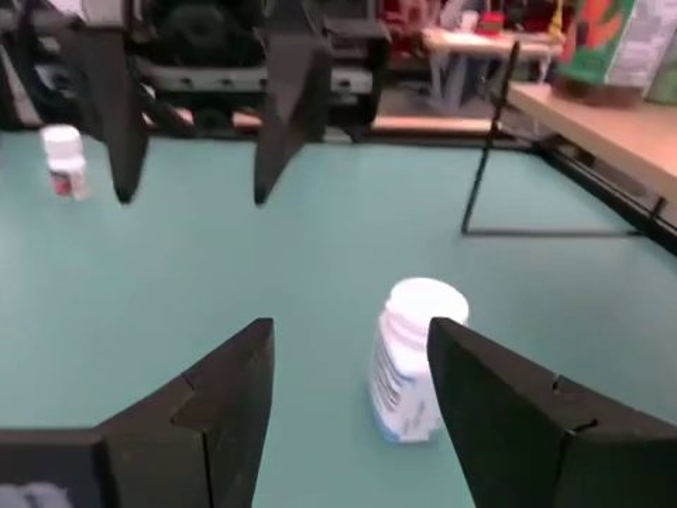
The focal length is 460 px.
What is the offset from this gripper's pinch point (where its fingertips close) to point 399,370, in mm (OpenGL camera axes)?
(27, -38, -117)

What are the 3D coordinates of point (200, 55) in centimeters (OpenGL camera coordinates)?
(-6.8, 9.8, -22.0)

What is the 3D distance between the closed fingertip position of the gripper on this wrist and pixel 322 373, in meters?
0.19

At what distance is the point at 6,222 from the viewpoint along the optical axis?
399mm

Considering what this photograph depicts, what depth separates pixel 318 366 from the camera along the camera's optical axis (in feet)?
0.97

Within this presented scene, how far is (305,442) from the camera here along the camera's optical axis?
25.0 centimetres

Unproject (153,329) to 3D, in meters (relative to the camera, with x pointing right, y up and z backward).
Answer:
(-0.129, -0.052, -0.306)

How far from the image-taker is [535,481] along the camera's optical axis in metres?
0.07

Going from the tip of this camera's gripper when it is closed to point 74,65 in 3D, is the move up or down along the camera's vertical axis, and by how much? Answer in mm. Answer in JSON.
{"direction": "up", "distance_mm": 104}

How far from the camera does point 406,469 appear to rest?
24.4 centimetres

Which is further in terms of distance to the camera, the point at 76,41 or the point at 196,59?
the point at 196,59

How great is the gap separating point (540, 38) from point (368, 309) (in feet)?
8.94

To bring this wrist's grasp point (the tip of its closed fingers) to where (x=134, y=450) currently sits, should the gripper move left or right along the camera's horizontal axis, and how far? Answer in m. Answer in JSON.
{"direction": "left", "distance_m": 0.021}

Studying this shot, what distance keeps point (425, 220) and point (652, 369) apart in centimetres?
22.6

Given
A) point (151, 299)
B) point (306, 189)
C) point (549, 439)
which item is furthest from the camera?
point (306, 189)

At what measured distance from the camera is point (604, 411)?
64mm

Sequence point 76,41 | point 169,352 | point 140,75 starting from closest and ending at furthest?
point 76,41 < point 140,75 < point 169,352

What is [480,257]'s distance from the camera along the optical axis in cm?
42.9

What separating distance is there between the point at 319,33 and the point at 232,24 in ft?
0.14

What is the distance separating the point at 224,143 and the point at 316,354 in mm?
388

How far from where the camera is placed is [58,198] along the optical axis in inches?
17.48

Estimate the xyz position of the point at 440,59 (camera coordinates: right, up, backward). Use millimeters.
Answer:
(658, 1262, -3011)

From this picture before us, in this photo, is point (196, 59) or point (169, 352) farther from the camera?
point (169, 352)

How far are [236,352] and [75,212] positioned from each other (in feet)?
1.38

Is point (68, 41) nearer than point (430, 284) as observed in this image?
Yes

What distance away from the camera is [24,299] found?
0.32 metres

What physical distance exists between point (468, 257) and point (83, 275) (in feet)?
1.09
